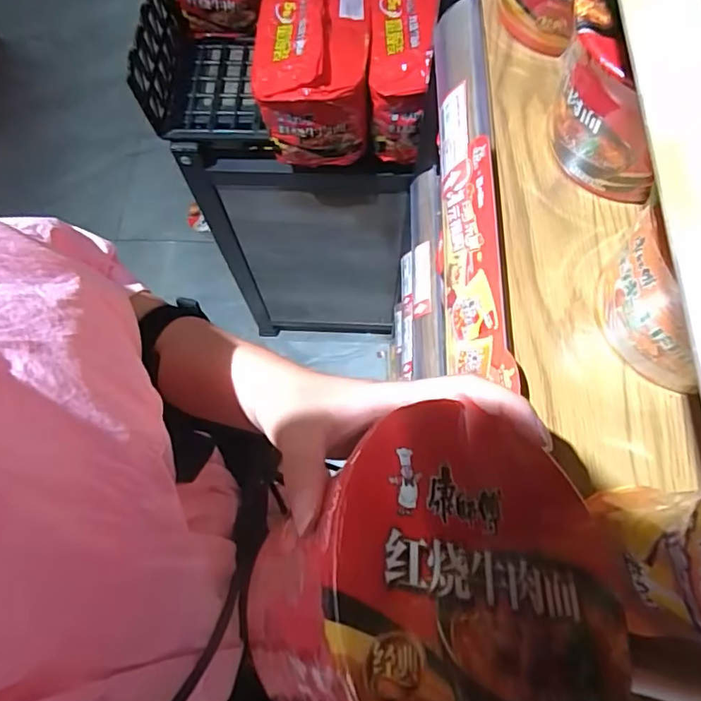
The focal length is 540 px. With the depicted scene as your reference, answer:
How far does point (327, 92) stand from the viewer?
0.572 m

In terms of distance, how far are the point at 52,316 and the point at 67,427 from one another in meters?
0.042

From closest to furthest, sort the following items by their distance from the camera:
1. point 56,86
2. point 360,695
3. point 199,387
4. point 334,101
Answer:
point 360,695 < point 199,387 < point 334,101 < point 56,86

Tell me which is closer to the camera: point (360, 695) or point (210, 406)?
point (360, 695)

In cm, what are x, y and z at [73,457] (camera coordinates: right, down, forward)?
(-10.3, 3.8, 20.5)

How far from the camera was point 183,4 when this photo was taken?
28.16 inches

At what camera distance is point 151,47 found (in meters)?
0.683

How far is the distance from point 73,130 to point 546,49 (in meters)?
1.811

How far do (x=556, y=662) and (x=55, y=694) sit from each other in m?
0.176

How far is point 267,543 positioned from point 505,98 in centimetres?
35.1

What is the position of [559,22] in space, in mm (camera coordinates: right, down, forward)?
(152, -239, 367)

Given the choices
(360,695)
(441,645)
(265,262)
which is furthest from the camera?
(265,262)

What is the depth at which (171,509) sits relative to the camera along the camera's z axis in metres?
0.258

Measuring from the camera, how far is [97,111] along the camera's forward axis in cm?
171.5

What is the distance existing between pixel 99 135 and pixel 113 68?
23.4cm

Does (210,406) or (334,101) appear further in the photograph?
(334,101)

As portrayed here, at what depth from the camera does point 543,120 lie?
0.382m

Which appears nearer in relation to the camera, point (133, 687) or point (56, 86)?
point (133, 687)

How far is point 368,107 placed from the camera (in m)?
0.619

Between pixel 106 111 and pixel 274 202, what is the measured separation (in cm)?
120.8

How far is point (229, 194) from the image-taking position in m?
0.836

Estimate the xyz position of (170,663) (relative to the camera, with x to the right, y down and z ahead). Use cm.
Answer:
(-8.1, 13.9, 25.6)

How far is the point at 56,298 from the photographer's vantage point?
206 mm
